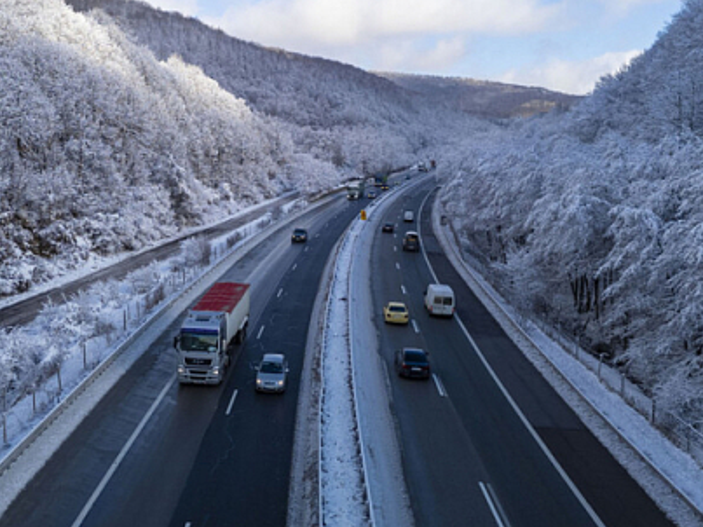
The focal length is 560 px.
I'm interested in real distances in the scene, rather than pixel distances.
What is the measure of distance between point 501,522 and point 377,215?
6593cm

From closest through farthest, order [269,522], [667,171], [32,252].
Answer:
[269,522] → [667,171] → [32,252]

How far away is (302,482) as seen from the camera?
1563cm

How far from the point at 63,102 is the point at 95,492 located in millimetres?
54039

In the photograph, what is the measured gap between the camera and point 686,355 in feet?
79.5

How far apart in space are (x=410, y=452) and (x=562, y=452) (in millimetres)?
4699

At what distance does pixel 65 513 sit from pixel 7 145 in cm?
4650

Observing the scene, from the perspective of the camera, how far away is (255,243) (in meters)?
55.5

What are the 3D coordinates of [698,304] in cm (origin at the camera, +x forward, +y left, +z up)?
(2069, -1197, -144)

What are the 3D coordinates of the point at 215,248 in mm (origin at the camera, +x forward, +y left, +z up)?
(50968, 12652, 1359)

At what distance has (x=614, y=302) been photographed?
109 feet

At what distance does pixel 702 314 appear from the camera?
21331 mm

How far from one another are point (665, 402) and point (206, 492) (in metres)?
16.2

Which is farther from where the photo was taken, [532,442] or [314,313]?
[314,313]

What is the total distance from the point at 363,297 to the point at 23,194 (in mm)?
31670

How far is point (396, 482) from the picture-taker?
15.9 meters

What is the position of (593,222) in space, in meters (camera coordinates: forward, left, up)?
(32.22, -13.19, 2.23)

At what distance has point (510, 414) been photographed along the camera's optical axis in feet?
68.4

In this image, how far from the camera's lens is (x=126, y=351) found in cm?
2471

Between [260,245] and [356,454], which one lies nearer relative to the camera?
[356,454]

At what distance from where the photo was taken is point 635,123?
55745 millimetres

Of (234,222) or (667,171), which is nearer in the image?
(667,171)

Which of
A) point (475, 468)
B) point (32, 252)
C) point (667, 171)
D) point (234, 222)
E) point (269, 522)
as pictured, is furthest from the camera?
point (234, 222)
